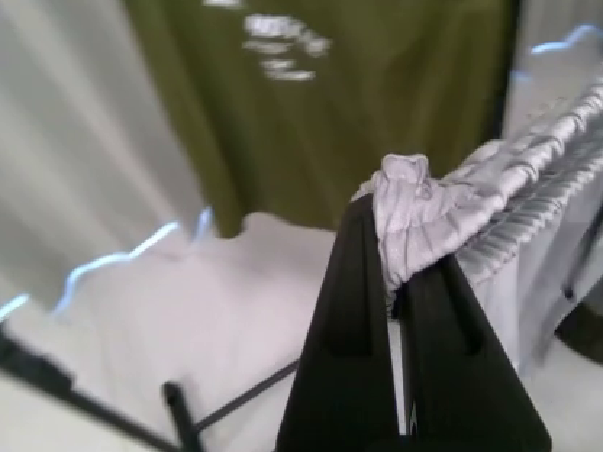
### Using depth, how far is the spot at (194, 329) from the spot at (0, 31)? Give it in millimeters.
736 mm

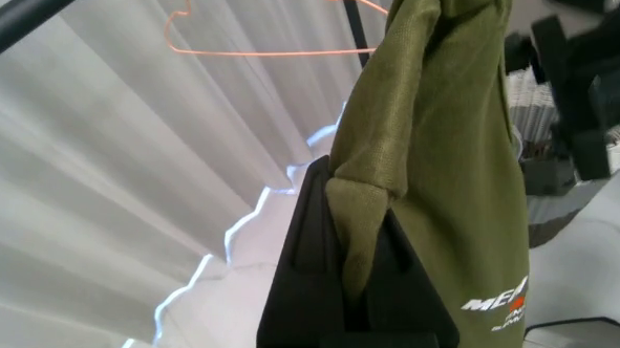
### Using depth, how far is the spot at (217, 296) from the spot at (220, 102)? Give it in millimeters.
753 mm

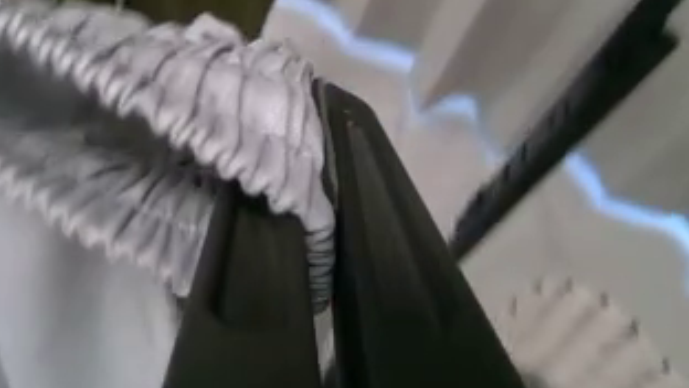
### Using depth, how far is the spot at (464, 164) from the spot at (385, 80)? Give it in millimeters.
223 mm

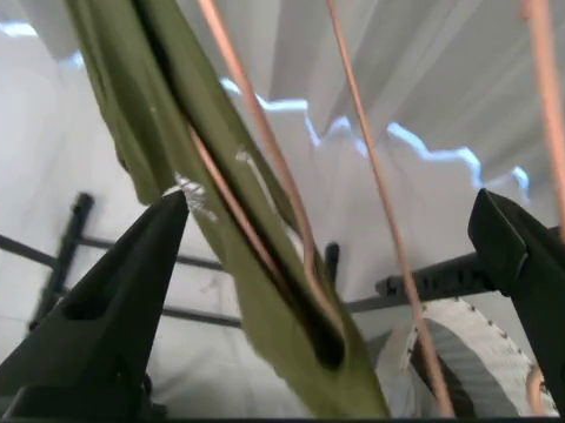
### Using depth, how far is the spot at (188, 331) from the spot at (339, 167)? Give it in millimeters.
661 mm

